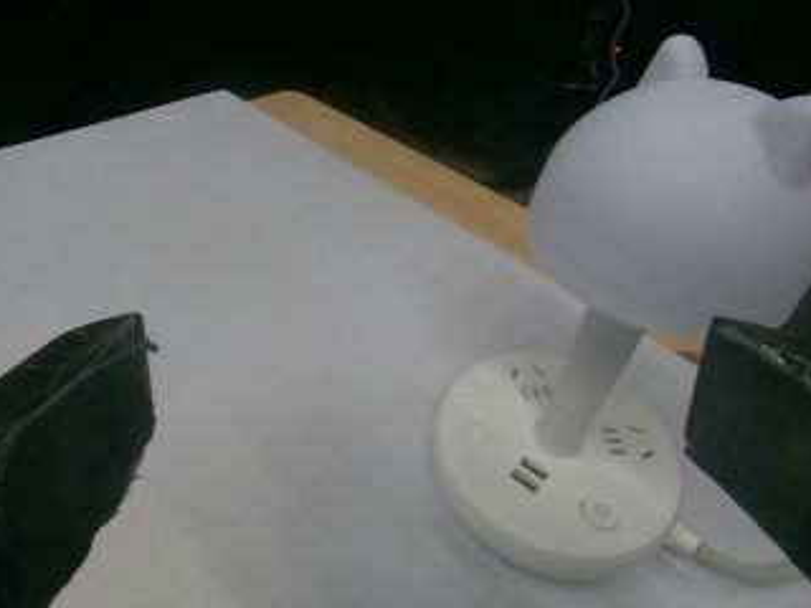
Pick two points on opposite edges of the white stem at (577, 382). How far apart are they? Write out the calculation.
Real span ~ 2.0 cm
Edges: (561, 374), (606, 397)
Apparent span = sqrt((606 - 561)**2 + (397 - 374)**2) = 51 px
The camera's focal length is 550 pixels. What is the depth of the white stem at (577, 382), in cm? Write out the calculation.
Depth = focal length * real span / apparent span = 550 * 2.0 / 51 = 21.6 cm
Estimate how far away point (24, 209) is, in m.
0.435
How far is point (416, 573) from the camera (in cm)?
24.3
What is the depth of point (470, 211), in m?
0.500
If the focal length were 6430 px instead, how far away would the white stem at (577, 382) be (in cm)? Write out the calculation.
Depth = focal length * real span / apparent span = 6430 * 2.0 / 51 = 252.2 cm
